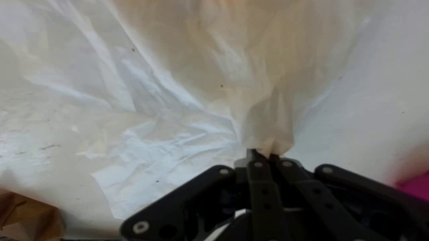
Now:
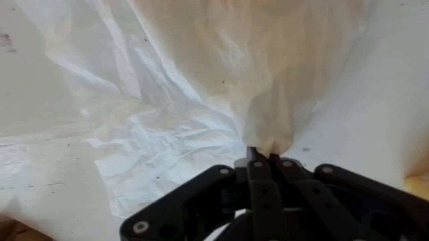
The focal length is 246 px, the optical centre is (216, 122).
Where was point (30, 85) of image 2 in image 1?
out of view
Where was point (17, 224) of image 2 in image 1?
[15, 196]
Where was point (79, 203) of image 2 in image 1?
[81, 168]
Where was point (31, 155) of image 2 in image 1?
[14, 116]
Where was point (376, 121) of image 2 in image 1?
[420, 36]
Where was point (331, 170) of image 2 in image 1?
on the gripper
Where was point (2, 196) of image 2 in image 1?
out of view
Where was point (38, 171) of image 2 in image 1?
[26, 135]
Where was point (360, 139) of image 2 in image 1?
[398, 61]
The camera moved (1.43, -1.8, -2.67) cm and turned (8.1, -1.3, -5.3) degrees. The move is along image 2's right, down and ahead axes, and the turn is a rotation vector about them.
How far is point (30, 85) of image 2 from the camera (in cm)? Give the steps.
Match in image 1: out of view, so can't triangulate
Depth by eye ≈ 16.5 cm
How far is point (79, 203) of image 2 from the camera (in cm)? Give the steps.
Match in image 1: (81, 168)
Lens distortion: small
With the camera's turn undone = (81, 168) rotated by (-8.1, 1.3, 5.3) degrees = (78, 191)
Parallax in y = 191 − 203 = -12 px
Pixels from centre = 191 − 122 = 69 px
Depth = (focal length × move down − pixels from centre × move ahead) ÷ parallax = (246 × (-1.8) − 69 × (-2.67)) ÷ (-12) = (-442.8 − (-184.23)) ÷ (-12) = -258.57 ÷ (-12) = 21.5 cm
